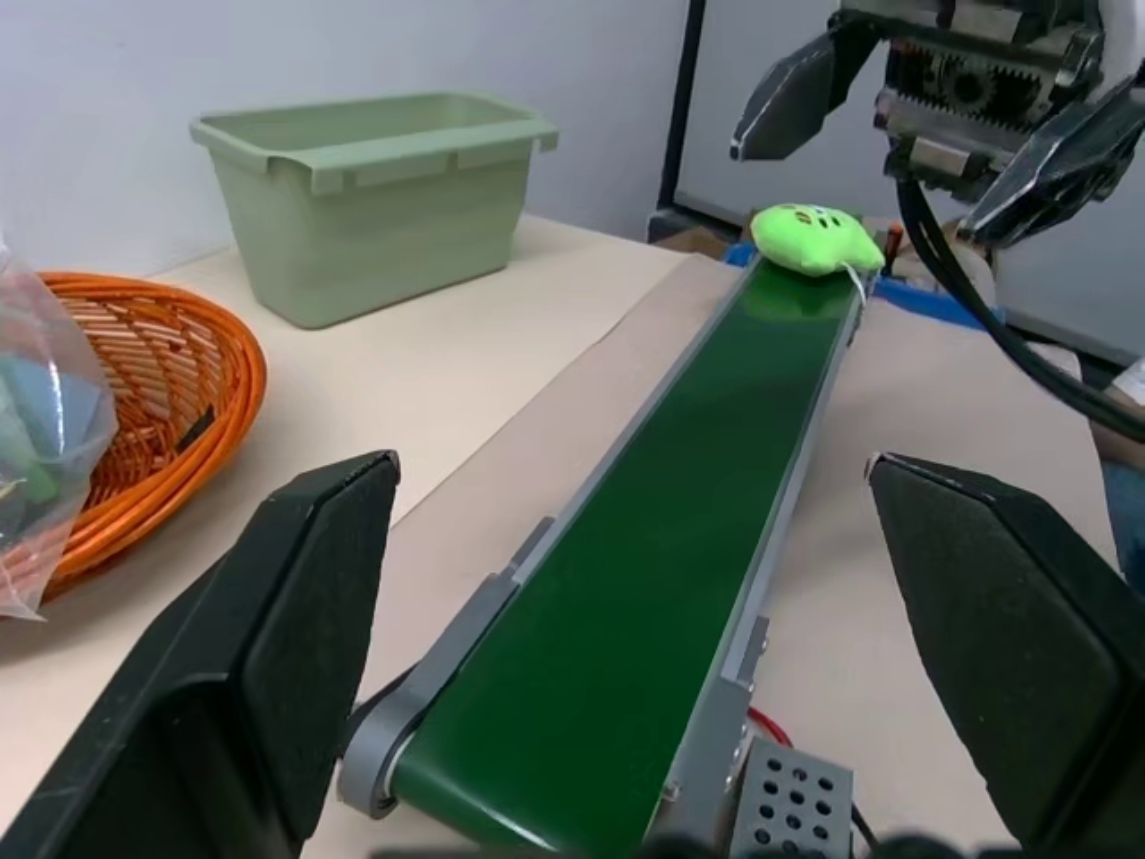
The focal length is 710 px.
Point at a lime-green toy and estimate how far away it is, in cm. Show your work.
Position in the image: (816, 238)
Opposite edges: (755, 213), (881, 271)
Size in the image = √((881 − 755)² + (271 − 213)²) = 139 px
Physical size ≈ 12.4 cm
Depth = focal length × physical size / size in the image = 710 × 12.4 / 139 = 63.3 cm
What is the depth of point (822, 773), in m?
0.26
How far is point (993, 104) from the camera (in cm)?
19.7
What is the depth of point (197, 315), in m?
0.43
